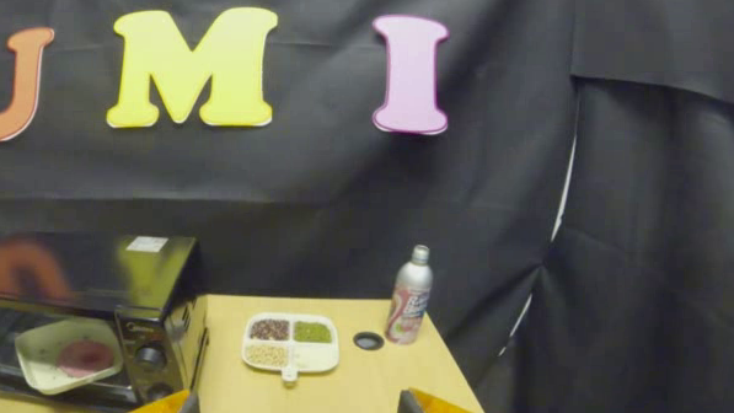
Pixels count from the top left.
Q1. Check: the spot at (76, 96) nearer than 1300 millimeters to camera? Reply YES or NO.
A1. YES

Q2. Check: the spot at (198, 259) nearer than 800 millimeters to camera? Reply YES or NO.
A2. YES

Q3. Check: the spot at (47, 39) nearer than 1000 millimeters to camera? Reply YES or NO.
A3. YES

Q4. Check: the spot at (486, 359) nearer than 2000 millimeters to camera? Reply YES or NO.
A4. YES

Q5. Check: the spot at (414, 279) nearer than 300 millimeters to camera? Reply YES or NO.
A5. NO

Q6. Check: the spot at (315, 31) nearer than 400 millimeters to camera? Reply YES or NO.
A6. NO

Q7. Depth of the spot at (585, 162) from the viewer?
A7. 837 millimeters

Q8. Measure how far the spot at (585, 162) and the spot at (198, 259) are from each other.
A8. 868 millimeters

